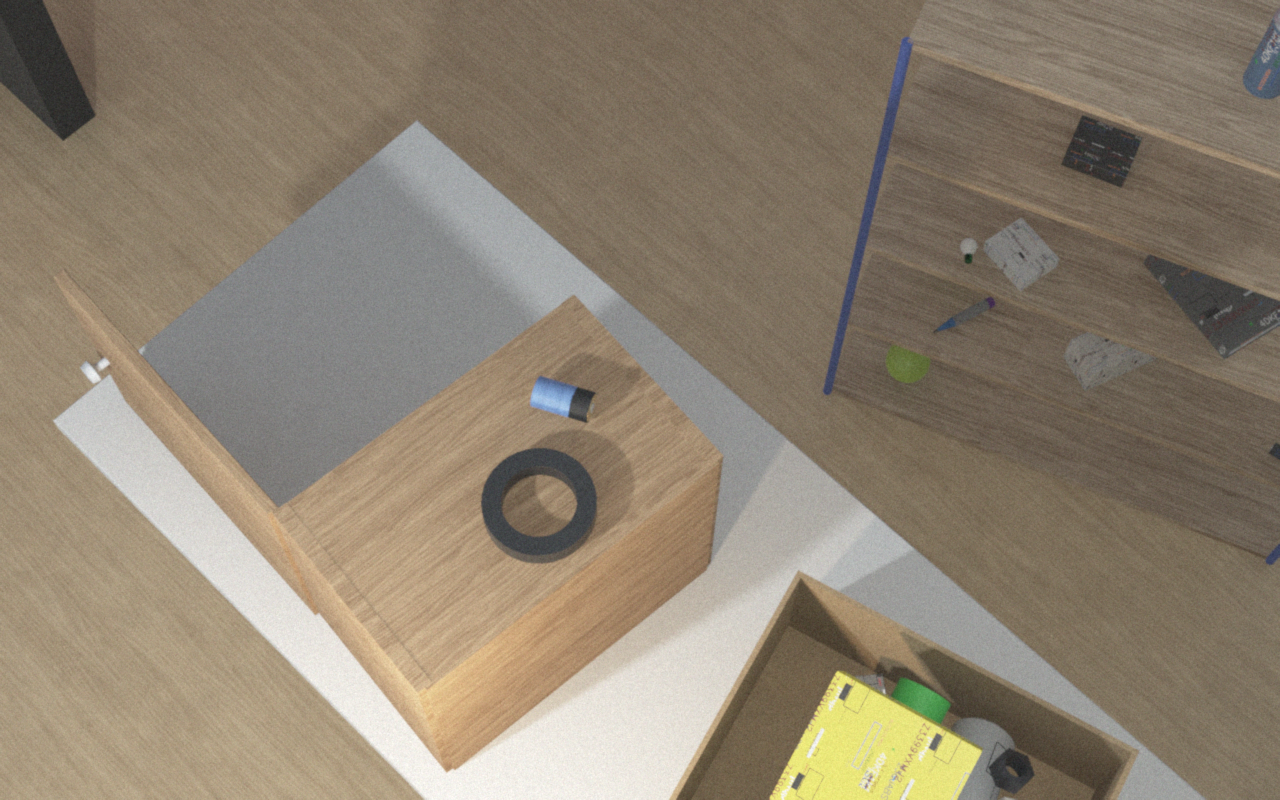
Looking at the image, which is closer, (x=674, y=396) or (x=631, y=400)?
(x=631, y=400)

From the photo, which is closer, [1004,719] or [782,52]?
[1004,719]

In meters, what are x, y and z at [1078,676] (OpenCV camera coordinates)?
(0.729, 0.460, 3.098)

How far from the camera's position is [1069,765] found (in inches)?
81.21

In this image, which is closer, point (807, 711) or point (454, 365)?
point (807, 711)

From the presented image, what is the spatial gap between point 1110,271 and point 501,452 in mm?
1273

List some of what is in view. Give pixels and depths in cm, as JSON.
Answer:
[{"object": "battery", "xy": [563, 399], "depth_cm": 189.9}]

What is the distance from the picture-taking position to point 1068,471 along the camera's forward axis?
10.624 ft

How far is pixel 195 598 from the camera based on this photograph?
3.145 meters

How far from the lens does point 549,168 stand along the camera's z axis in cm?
350.8

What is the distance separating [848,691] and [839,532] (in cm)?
35.4

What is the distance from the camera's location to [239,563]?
2.195 metres

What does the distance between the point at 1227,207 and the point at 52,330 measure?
6.667 ft

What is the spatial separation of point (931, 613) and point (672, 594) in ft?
0.995

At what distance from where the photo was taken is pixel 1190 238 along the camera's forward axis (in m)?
2.548

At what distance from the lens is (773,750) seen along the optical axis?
82.77 inches

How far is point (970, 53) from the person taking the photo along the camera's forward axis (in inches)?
93.07

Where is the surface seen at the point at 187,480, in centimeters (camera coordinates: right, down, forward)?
(-54.4, 9.7, 224.0)
